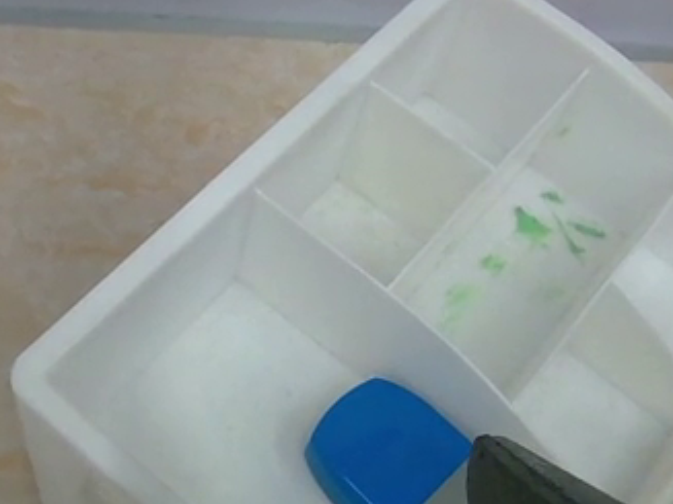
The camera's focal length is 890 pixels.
Question: What's farther from the viewpoint: point [114, 414] or point [27, 229]?
Answer: Point [27, 229]

Question: What's the 3D distance point [305, 239] to point [649, 138]?
Answer: 137 mm

Question: Which sits further from the lens, point [221, 184] or point [462, 31]?
Answer: Point [462, 31]

Question: how far is it point [221, 184] to point [114, 414]
Answer: 83 mm

Question: Say how far point [412, 219] is from point [27, 229].
Answer: 300 mm

